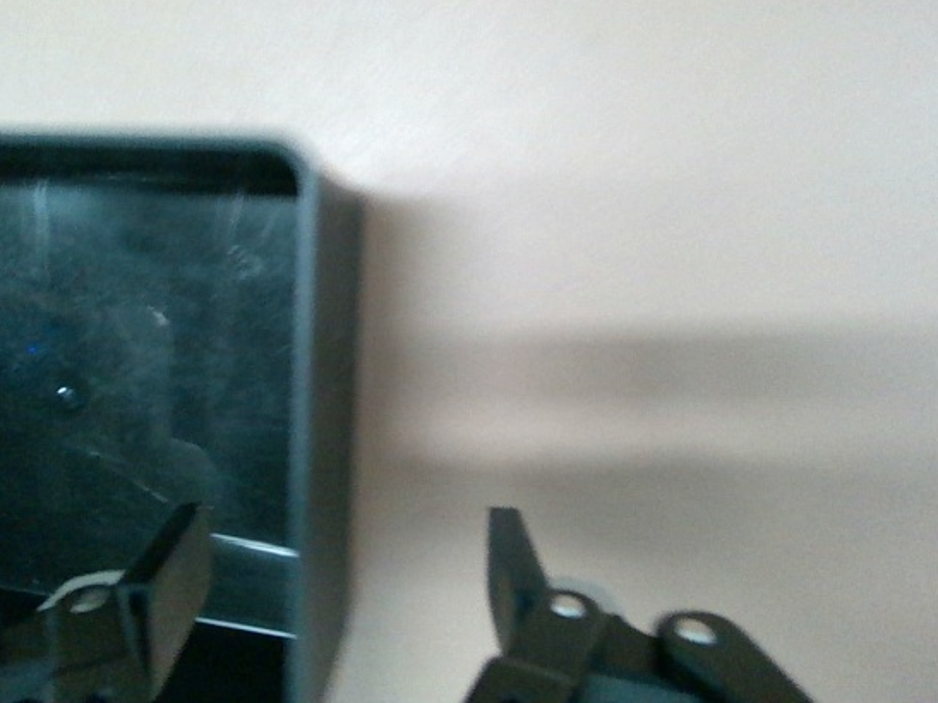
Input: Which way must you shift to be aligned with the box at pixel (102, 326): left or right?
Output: left
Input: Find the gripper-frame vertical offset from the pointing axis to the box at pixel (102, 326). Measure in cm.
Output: 2.7 cm up
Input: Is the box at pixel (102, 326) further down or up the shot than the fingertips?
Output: up
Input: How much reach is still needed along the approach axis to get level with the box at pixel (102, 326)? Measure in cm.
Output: 16.0 cm
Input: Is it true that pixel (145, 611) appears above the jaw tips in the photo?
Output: no
